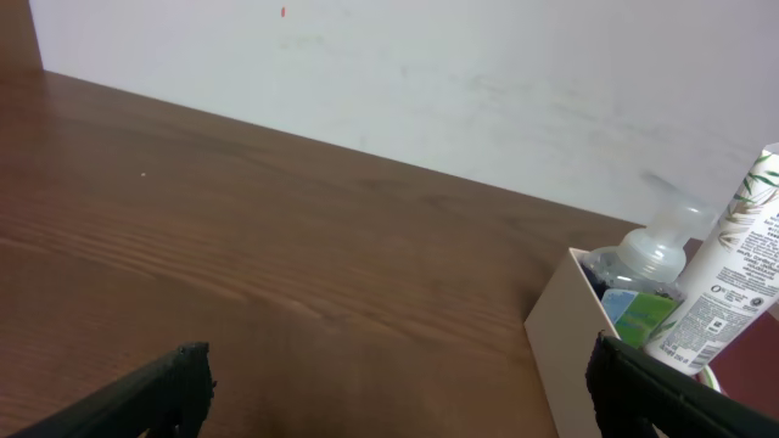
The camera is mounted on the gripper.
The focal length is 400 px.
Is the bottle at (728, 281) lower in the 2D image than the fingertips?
No.
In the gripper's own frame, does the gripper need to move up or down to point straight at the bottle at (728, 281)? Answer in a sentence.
In the gripper's own frame, pointing straight at the bottle at (728, 281) requires the gripper to move down.
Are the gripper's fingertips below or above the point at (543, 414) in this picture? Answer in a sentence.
The gripper's fingertips appear above the point at (543, 414) in the picture.
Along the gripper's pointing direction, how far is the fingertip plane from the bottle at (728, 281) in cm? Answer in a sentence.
In the gripper's forward direction, the gap from the tips to the bottle at (728, 281) measures 16.7 cm.
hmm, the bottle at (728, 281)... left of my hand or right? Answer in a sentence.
With respect to the fingers, the bottle at (728, 281) is located on the right.
